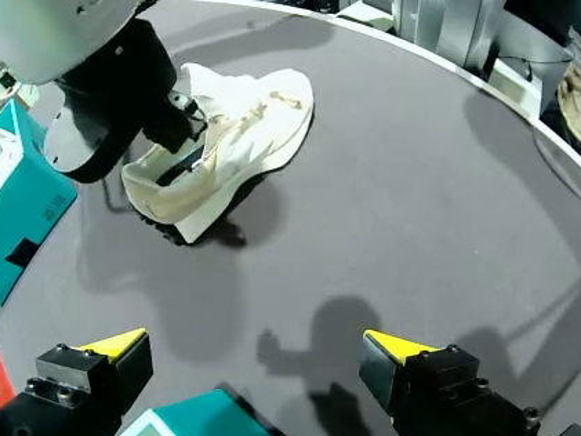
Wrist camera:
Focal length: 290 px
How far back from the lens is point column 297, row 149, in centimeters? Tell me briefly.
The range from the camera to point column 297, row 149 is 38.9 centimeters.
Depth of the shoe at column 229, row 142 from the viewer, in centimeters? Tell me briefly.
The shoe at column 229, row 142 sits 30.2 centimeters from the camera.
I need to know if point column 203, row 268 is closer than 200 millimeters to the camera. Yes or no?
No
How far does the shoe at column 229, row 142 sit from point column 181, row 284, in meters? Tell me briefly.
From point column 181, row 284 to the shoe at column 229, row 142 it is 0.176 meters.
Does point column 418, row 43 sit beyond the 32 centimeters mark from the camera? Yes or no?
Yes
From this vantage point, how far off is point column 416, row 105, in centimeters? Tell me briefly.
Measured from the camera, point column 416, row 105 is 40.5 centimeters away.
